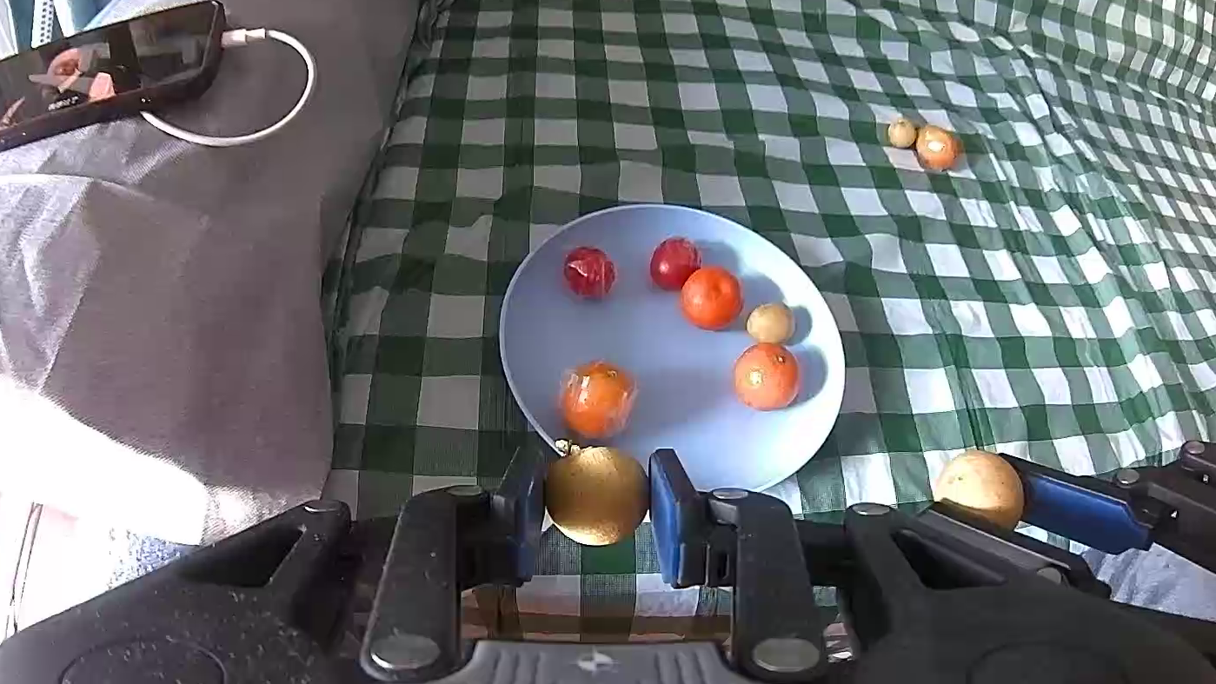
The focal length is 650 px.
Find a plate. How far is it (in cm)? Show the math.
Location: (687, 408)
Opposite edges: (506, 292), (843, 391)
Span in pixels = √((843 - 506)² + (391 - 292)²) = 351 px
True span ≈ 19.7 cm
Depth = focal length × true span / span in pixels = 650 × 19.7 / 351 = 36.5 cm
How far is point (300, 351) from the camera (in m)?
0.271
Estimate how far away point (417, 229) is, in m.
0.402
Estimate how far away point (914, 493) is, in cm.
33.3
